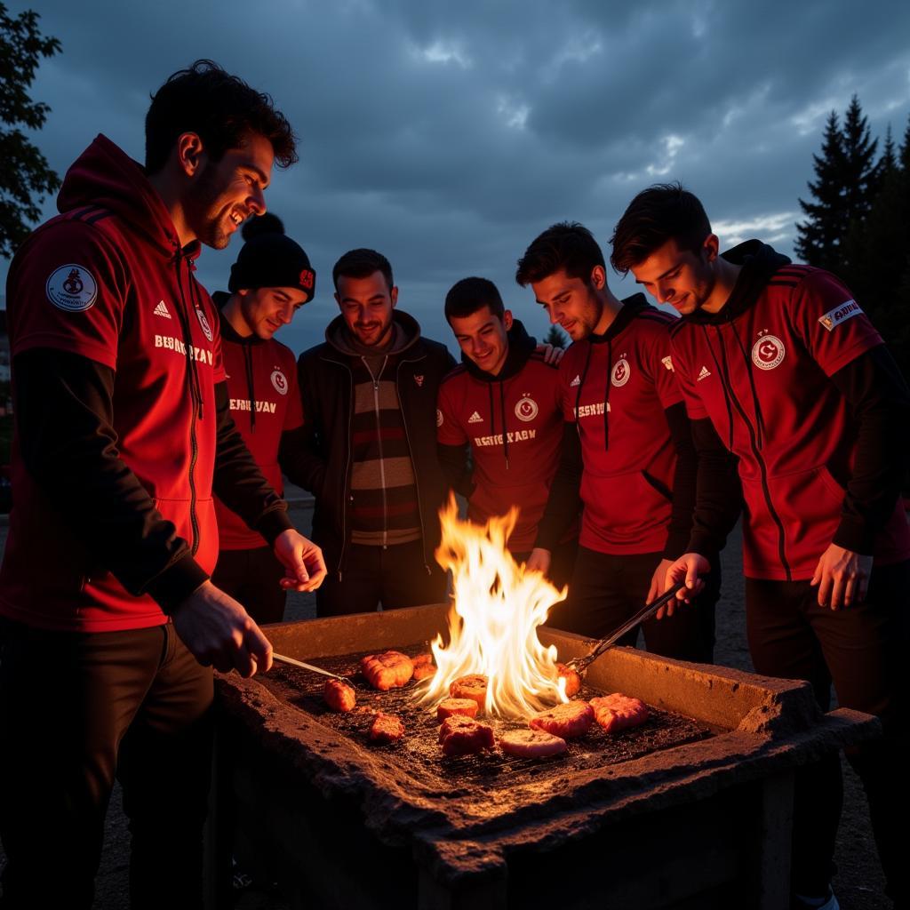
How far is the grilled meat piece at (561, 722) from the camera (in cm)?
224.0
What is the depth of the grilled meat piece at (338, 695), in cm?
246.9
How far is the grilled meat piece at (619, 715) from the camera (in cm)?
229.5
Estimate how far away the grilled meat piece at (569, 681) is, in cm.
266.2
